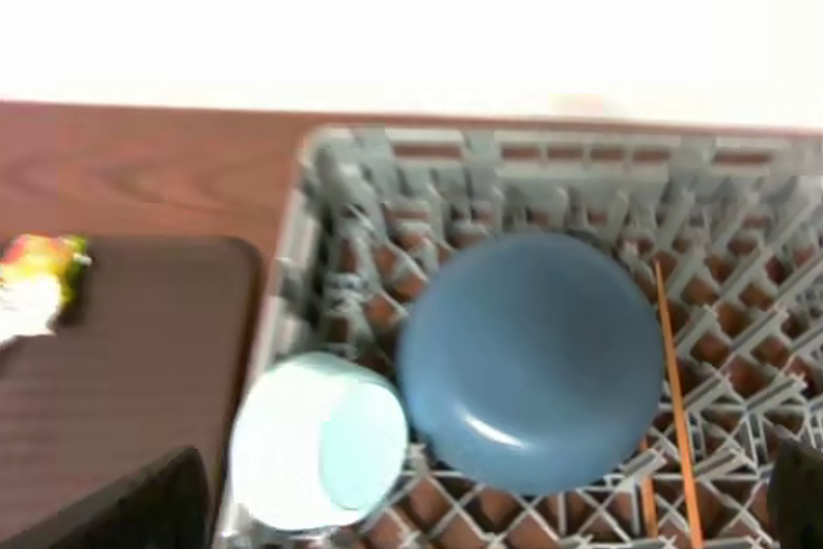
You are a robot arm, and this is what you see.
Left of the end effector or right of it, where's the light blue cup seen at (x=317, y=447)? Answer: Left
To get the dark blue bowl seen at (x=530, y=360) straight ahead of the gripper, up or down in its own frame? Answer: Down
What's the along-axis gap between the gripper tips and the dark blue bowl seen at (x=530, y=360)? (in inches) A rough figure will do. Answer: About 10 inches
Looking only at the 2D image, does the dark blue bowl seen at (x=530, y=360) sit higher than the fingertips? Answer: Yes
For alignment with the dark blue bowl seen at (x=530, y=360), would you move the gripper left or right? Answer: Right
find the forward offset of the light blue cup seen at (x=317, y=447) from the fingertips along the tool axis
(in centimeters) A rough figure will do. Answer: About 19 centimeters
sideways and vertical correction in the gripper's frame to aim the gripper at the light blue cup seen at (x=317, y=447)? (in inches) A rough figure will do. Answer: Left 4 inches and down 6 inches
